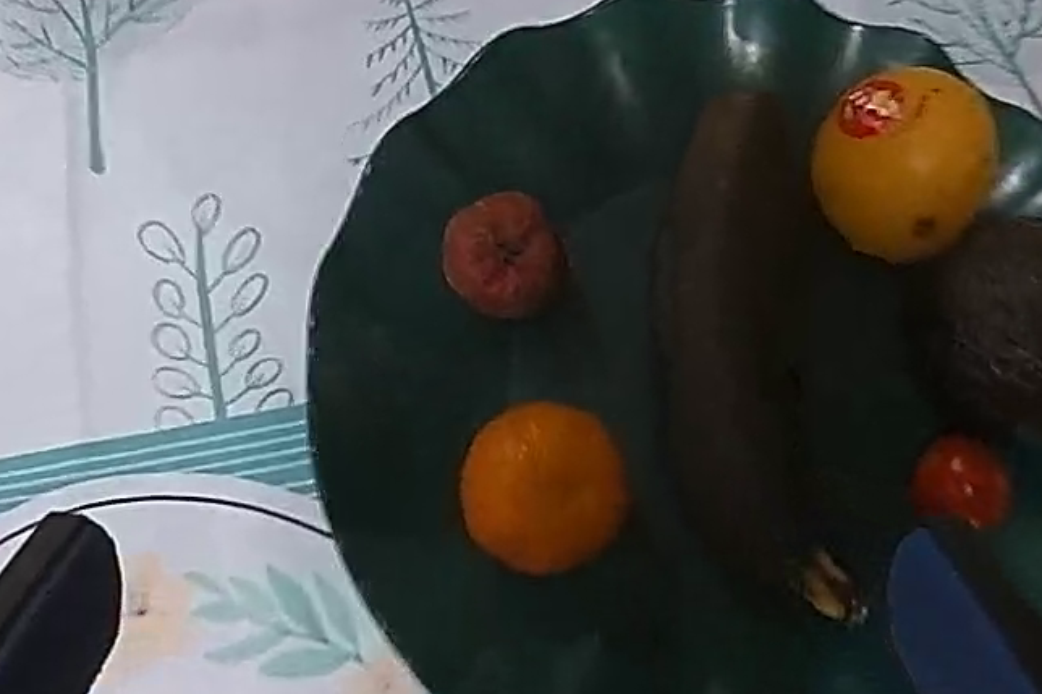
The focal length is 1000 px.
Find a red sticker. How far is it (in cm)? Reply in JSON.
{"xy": [872, 102], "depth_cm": 25.0}
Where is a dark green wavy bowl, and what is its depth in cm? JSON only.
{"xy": [648, 686], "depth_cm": 21.9}
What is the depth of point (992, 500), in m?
0.22
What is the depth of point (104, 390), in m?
0.26
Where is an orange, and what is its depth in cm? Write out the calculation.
Location: (541, 468)
Endpoints: (526, 403), (559, 571)
Apparent span = sqrt((559 - 526)^2 + (571 - 403)^2) = 171 px
True span ≈ 3.9 cm
Distance = focal length * true span / apparent span = 1000 * 3.9 / 171 = 22.8 cm
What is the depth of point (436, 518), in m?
0.23
